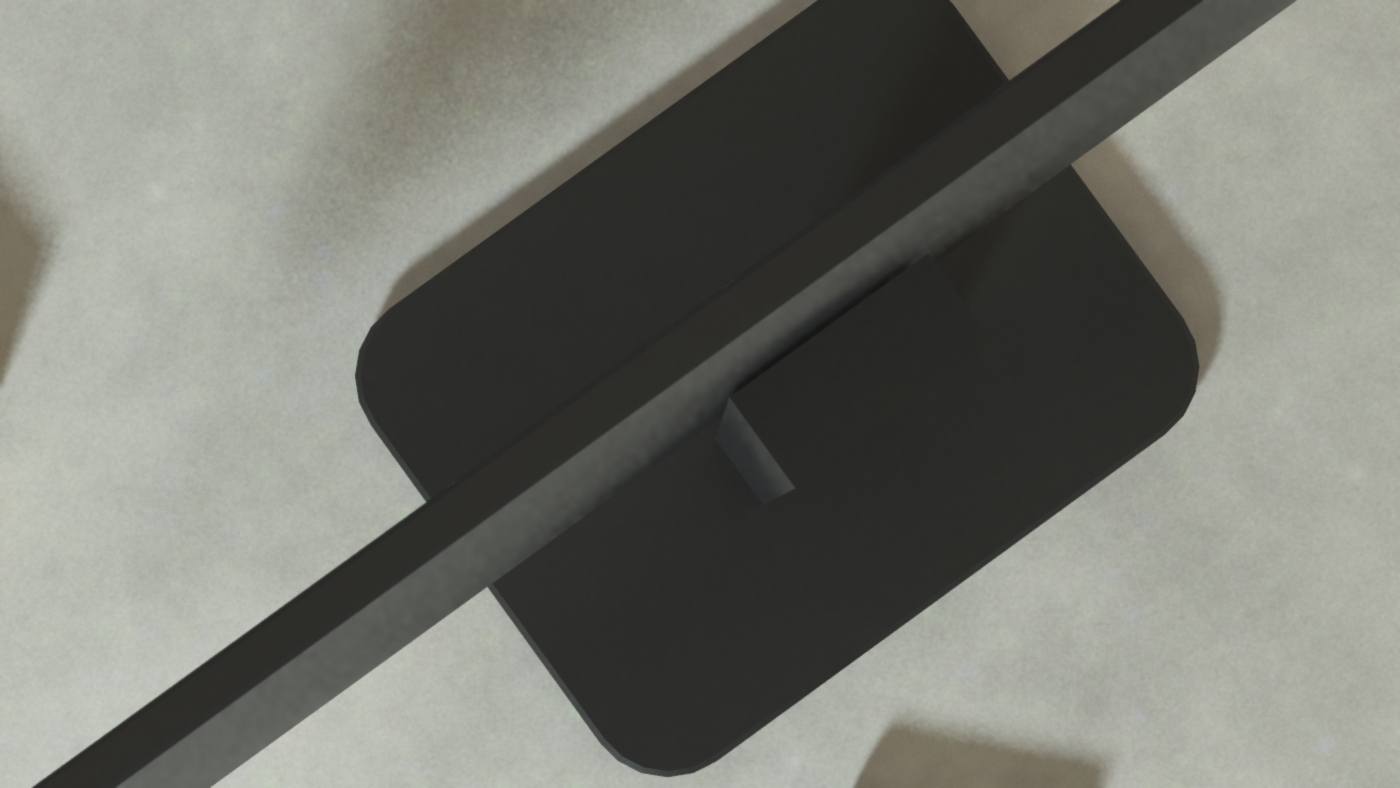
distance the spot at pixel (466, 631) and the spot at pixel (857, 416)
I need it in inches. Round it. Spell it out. Twelve inches
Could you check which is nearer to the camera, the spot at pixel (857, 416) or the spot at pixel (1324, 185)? The spot at pixel (857, 416)
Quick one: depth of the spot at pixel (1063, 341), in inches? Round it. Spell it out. Forty inches
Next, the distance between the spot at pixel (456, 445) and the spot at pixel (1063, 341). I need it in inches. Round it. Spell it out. Seven inches
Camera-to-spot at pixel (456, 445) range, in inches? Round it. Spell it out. Forty inches
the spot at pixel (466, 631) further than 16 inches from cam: Yes
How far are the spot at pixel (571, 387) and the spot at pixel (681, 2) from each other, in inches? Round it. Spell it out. Five inches
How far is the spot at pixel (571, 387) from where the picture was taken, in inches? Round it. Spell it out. Forty inches
